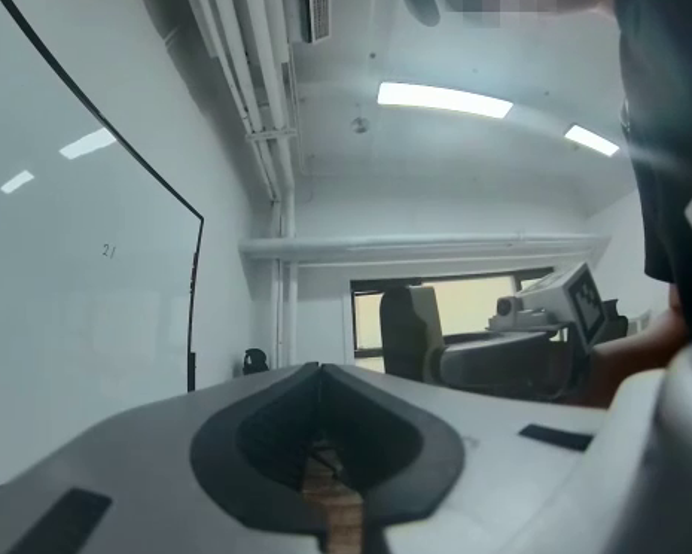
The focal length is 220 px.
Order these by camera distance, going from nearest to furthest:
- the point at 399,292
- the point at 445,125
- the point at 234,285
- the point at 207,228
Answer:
the point at 399,292, the point at 207,228, the point at 234,285, the point at 445,125

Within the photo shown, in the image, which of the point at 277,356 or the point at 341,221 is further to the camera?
the point at 341,221

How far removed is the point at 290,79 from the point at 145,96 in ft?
4.093

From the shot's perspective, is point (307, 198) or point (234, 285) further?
point (307, 198)

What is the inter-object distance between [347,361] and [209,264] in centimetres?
181.0

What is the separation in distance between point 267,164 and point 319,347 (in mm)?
2060

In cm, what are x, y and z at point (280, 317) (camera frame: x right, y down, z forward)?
(-70.8, 45.7, 238.0)

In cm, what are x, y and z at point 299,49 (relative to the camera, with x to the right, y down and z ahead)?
(-35.5, -199.0, 137.5)

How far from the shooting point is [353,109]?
6.851ft

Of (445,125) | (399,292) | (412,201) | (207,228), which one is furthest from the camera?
(412,201)

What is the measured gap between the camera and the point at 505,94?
6.237 feet

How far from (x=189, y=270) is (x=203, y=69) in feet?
5.208

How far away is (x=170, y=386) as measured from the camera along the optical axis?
0.636m

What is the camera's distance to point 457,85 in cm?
184.4

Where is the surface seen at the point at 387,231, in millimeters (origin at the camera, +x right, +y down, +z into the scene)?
(541, -578, 2839)

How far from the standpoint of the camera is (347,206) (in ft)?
9.407

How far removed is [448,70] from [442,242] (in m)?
1.860

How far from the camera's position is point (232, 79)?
40.96 inches

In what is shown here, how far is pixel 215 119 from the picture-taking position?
54.81 inches

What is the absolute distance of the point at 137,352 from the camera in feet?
1.620

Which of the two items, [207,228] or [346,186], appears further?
[346,186]

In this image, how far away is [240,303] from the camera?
217.9 cm

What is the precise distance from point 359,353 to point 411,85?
274.0cm
